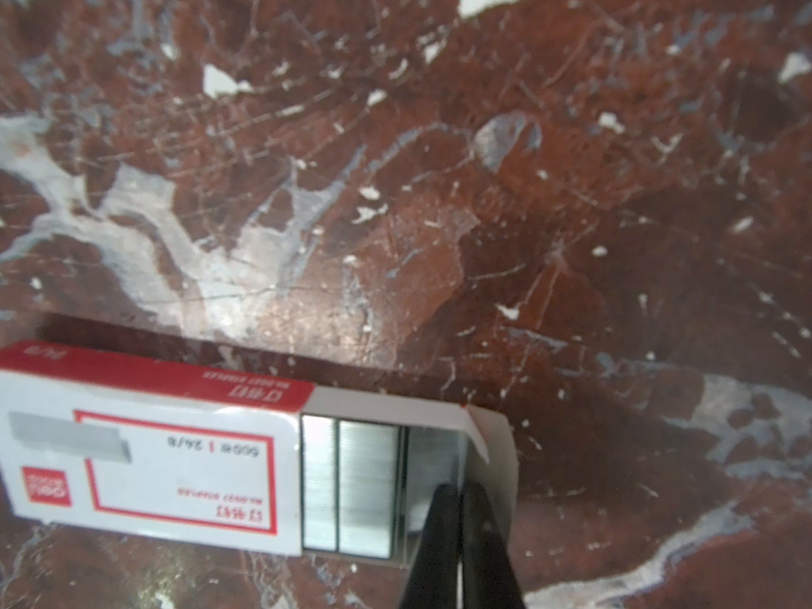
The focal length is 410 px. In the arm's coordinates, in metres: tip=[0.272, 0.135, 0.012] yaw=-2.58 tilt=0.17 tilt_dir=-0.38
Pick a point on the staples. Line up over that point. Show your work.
Staples: at (349, 482)
Spot straight below the gripper: (453, 483)
Error right in the image ~ -0.021 m
Error up in the image ~ 0.010 m
Image right, in the arm's axes = (cos(yaw), sin(yaw)) = (cos(-2.58), sin(-2.58)) = (-0.846, -0.533)
Image up, in the arm's axes = (-sin(yaw), cos(yaw)) = (0.533, -0.846)
Move = error right * image right + error up * image up = -0.021 * (-0.846, -0.533) + 0.010 * (0.533, -0.846) = (0.023, 0.003) m
New position = tip + move = (0.272, 0.135) + (0.023, 0.003) = (0.295, 0.138) m
Length of the move = sqrt(0.023**2 + 0.003**2) = 0.023 m
Lined up before moving (within 0.02 m)? 0.023 >= 0.02, so no
